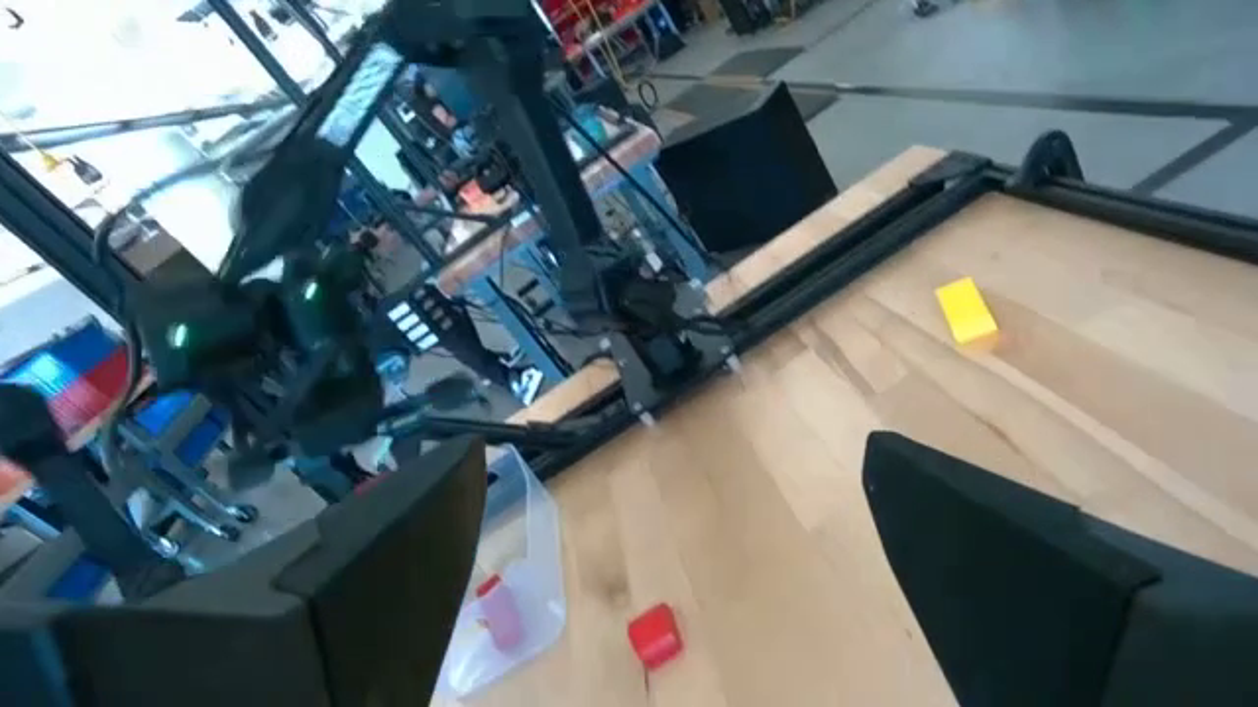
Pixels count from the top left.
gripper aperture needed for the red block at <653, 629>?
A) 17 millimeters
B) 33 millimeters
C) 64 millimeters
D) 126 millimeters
B
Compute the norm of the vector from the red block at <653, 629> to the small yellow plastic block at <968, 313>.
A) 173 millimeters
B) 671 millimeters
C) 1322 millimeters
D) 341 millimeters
D
